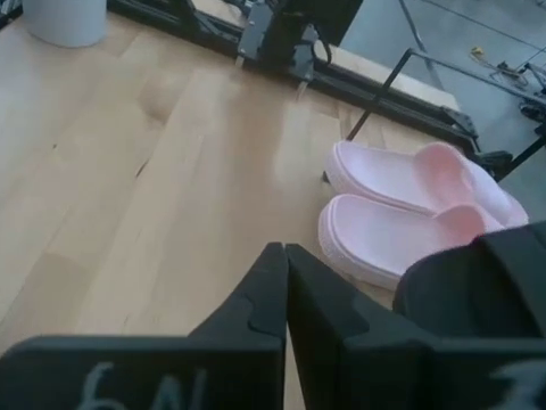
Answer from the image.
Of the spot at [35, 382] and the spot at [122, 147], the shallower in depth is the spot at [35, 382].
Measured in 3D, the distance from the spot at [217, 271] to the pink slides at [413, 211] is 8.3 in.
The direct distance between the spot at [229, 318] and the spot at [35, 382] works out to 1.3 in.
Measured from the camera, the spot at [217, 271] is 13.6 in away.
